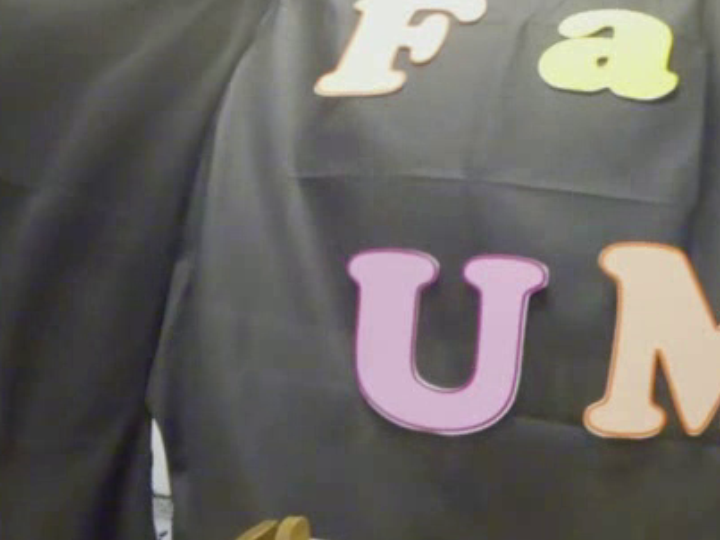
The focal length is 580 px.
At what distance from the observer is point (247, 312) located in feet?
3.333

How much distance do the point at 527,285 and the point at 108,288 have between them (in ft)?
2.353

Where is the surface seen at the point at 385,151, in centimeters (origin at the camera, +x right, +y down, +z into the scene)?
(3.3, -24.4, 104.2)

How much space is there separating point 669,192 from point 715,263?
15.2cm

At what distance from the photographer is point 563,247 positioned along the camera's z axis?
2.844 ft

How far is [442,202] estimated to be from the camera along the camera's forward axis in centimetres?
96.9

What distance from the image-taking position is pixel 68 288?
0.913m

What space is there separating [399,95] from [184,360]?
2.185 ft

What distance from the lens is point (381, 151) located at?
104.5cm

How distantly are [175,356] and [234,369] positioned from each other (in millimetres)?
141

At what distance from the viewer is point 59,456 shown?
86.0cm

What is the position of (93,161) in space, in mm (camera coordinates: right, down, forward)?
(-483, -241, 945)

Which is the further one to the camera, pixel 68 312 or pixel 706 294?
pixel 68 312

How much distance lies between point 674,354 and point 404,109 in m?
0.683

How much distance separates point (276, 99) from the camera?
3.713ft

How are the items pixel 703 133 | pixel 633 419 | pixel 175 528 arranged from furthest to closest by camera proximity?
pixel 175 528, pixel 703 133, pixel 633 419

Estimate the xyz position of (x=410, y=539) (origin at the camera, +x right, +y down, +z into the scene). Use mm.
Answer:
(59, 478, 831)

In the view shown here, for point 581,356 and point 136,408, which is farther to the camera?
point 136,408

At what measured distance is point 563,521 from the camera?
0.743 m

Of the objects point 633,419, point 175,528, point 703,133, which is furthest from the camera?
point 175,528

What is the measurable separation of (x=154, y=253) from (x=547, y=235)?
27.69 inches

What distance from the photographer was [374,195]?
3.346 feet

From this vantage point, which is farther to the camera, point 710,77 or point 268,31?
point 268,31
